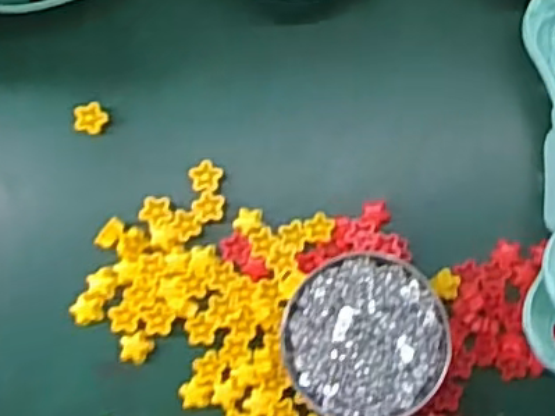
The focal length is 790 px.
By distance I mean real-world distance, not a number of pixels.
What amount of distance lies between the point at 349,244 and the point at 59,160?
263 millimetres

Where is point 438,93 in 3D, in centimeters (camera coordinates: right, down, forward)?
(14.4, -10.2, 69.3)

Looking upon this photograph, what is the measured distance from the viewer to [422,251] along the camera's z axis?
0.677m

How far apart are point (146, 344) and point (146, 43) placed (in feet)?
0.872

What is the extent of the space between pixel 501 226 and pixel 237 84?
0.882 ft

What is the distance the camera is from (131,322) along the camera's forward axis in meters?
0.700

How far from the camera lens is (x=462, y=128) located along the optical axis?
2.254 feet

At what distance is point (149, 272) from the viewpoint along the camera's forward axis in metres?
0.702

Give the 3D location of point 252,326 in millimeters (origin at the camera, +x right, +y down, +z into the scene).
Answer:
(-19, 100, 686)

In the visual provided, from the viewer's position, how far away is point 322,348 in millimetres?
641

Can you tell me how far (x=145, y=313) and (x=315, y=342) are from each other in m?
0.151

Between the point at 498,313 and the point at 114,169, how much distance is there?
35.6 centimetres

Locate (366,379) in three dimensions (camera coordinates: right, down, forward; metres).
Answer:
(0.072, 0.138, 0.637)

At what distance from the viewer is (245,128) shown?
72.4 centimetres

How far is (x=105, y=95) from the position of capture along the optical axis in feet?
2.437

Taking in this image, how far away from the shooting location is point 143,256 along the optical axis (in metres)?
0.704

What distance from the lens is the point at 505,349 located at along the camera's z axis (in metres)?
0.648

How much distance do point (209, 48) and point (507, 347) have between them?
14.74 inches

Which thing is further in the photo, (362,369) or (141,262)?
(141,262)
